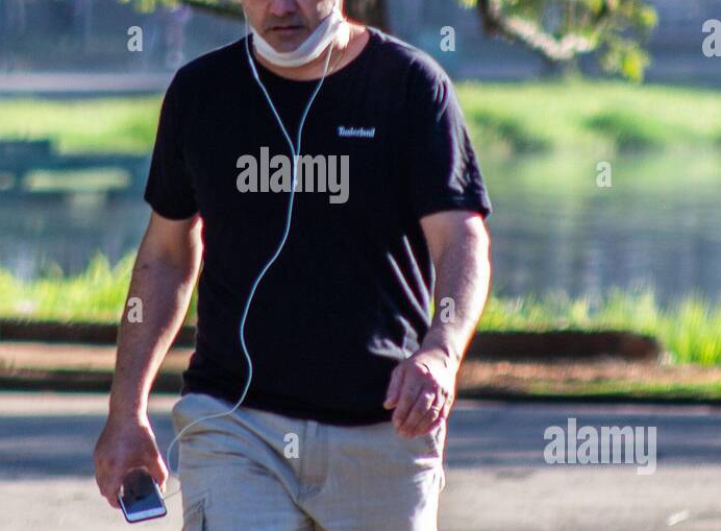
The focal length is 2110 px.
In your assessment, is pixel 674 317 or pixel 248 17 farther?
pixel 674 317

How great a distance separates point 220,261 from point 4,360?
8613 mm

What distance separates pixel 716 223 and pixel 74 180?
1109 centimetres

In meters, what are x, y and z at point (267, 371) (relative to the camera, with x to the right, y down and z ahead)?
(-0.18, 0.20, 3.99)

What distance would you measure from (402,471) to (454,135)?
0.64 metres

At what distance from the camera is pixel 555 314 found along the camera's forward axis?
1624 centimetres

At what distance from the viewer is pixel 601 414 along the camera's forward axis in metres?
10.6

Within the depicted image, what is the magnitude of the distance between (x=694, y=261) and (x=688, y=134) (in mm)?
19774

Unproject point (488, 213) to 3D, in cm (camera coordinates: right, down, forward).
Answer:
(25, -10, 419)

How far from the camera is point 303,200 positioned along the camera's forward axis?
393 centimetres

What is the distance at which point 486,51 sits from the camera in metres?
60.9

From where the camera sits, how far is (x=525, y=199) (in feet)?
101

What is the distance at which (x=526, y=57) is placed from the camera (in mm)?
60798

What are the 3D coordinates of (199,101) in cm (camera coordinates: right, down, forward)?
(-31, -32, 410)

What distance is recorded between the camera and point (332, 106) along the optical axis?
13.1 ft

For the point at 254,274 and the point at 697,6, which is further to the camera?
the point at 697,6

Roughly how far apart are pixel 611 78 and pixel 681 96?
5750mm

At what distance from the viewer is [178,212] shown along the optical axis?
427 centimetres

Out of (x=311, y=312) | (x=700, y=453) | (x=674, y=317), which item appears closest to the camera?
(x=311, y=312)

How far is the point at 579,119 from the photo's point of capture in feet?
141

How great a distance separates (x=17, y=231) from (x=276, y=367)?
2464 centimetres

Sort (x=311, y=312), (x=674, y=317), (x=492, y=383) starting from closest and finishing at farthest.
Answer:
(x=311, y=312)
(x=492, y=383)
(x=674, y=317)

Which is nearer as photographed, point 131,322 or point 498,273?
point 131,322
